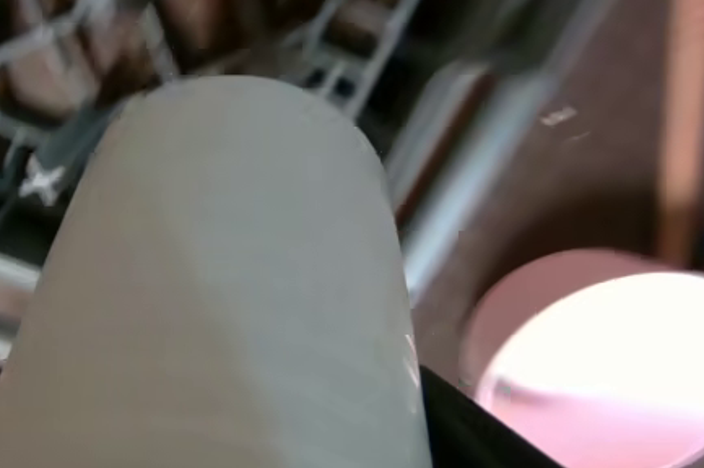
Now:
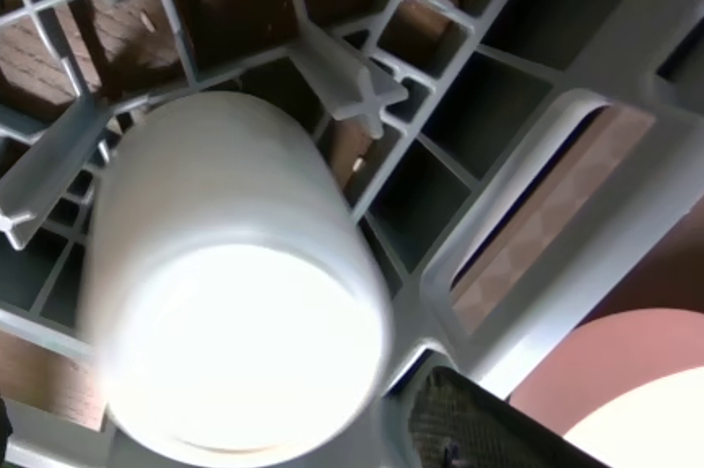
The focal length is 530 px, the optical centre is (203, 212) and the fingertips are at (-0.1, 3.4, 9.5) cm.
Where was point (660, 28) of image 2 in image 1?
[503, 12]
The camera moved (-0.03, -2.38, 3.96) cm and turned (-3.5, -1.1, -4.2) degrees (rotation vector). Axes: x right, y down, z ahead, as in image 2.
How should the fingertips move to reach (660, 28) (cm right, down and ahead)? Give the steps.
Match in image 1: (503, 12)
Lens distortion: small
With the camera's turn undone = (503, 12) rotated by (3.5, 1.1, 4.2) degrees = (540, -4)
Disparity in x = 540 - 660 = -120 px
Pixels from centre = 540 - 203 = 337 px
Depth = (focal length · move right - pixels from centre · move ahead) / disparity = (530 · (-0.03) - 337 · 3.96) / (-120) = (-15.9 - 1334.52) / (-120) = -1350.42 / (-120) = 11.3 cm
Right of the camera = (x - centre x) · depth / focal length = (660 - 203) · 11.3 / 530 = 9.7 cm
Down from the camera = (y - centre y) · depth / focal length = (28 - 212) · 11.3 / 530 = -3.9 cm
From the fingertips = (right, down, depth) - fingertips = (9.7, -3.9, 11.3) - (-0.1, 3.4, 9.5) = (9.8, -7.3, 1.8) cm
Is that point where the fingertips would close? no
